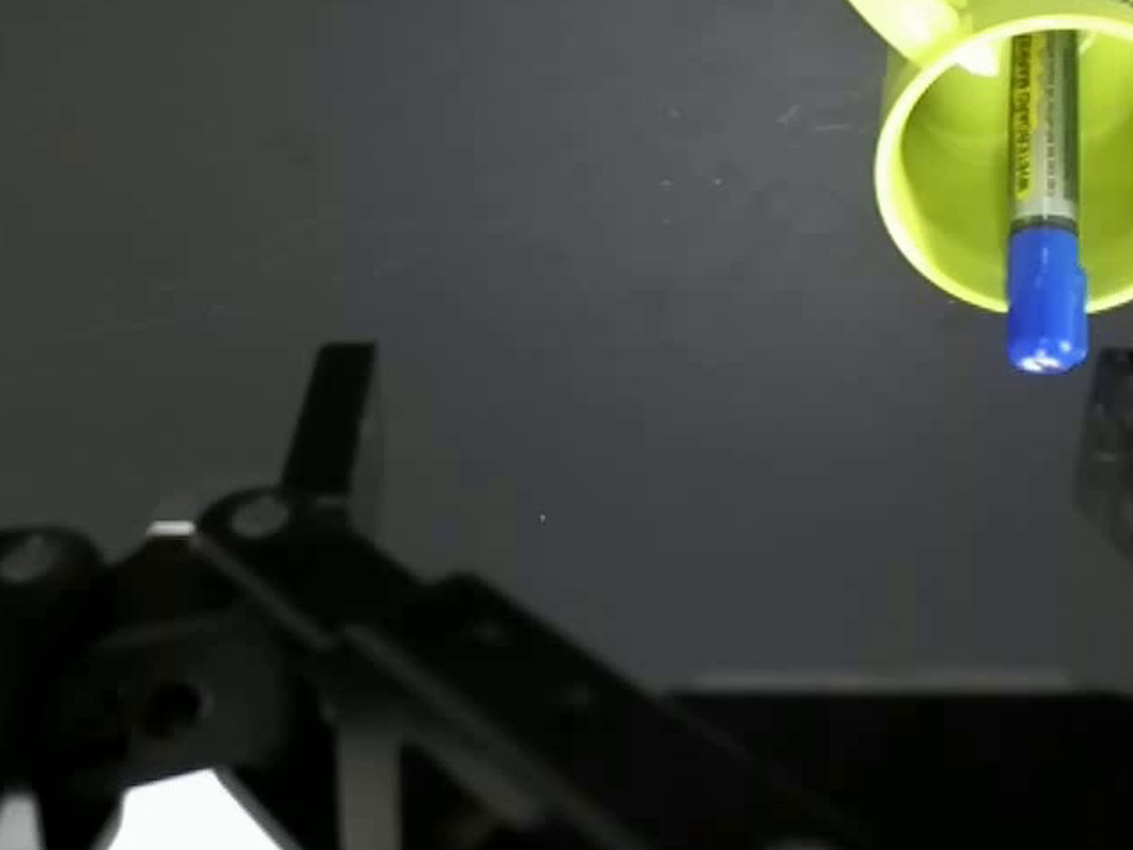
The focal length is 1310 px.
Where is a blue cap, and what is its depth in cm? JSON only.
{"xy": [1046, 284], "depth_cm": 34.7}
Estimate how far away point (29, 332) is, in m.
0.61
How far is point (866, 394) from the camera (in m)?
0.50
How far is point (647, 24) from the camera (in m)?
0.46
